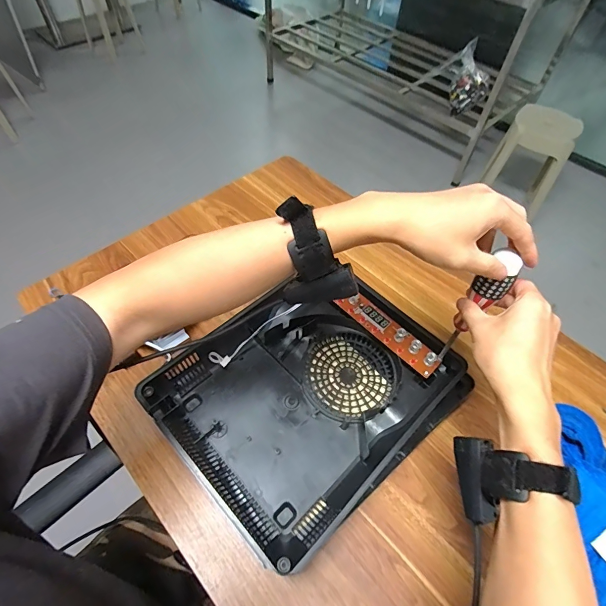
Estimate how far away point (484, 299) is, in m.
0.413
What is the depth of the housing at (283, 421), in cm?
48.9
